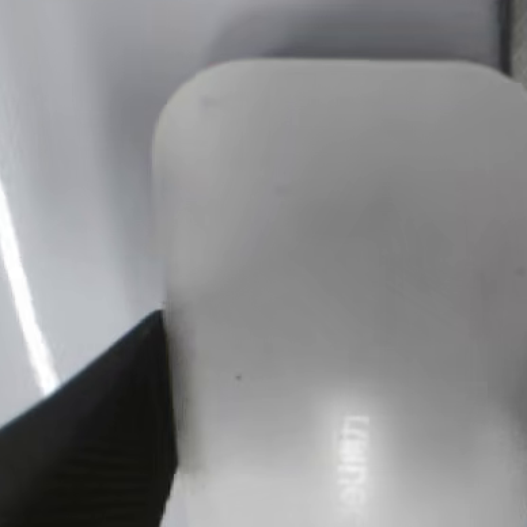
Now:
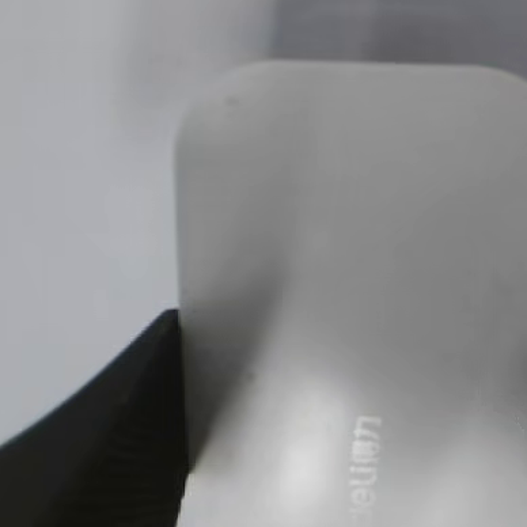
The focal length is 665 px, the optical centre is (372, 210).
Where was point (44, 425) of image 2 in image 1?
on the gripper
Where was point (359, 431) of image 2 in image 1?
moved
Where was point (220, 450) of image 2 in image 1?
moved
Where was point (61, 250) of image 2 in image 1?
out of view
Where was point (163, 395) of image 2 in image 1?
on the gripper
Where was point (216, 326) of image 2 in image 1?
moved
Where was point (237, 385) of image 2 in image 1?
moved
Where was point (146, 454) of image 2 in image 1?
on the gripper
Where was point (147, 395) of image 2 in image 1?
on the gripper
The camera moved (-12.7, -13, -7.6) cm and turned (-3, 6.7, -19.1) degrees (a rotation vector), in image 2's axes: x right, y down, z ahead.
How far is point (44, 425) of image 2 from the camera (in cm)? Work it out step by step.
Same point in image 1: it moves with the camera, so can't triangulate
Depth ≈ 8.2 cm
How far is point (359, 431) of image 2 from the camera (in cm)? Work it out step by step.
Same point in image 1: it moved, so can't triangulate
Depth ≈ 10.7 cm
